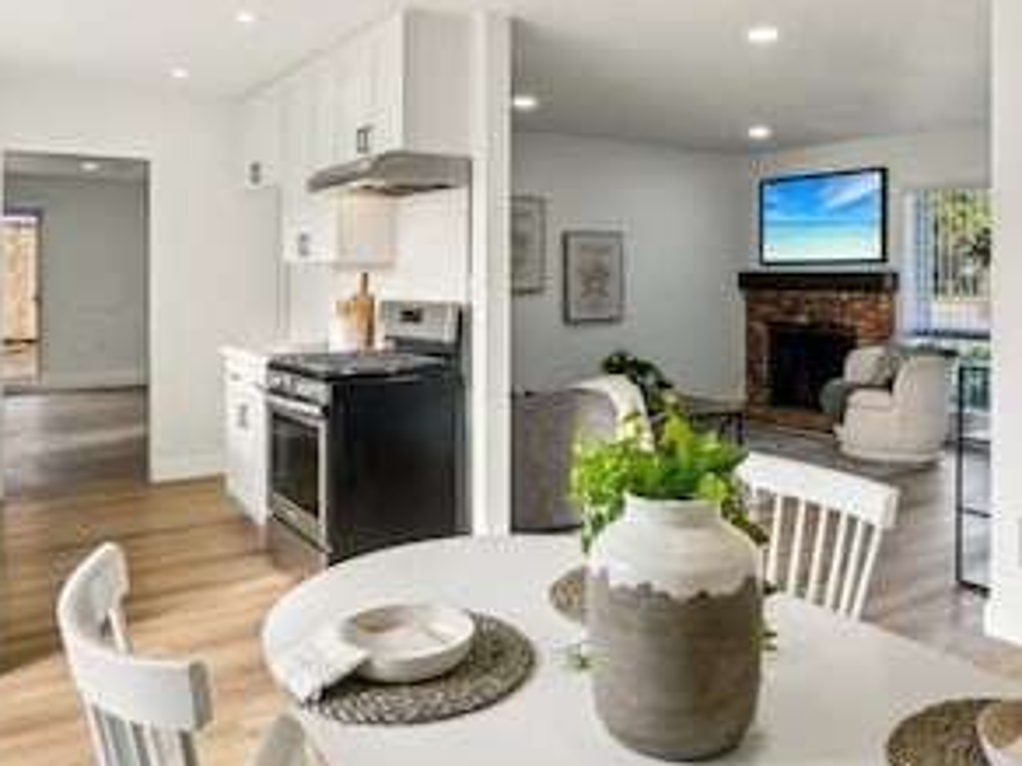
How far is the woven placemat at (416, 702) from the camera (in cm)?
131.3
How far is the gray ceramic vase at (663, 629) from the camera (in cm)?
112.8
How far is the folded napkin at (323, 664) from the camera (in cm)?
135.3
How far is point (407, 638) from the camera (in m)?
1.444
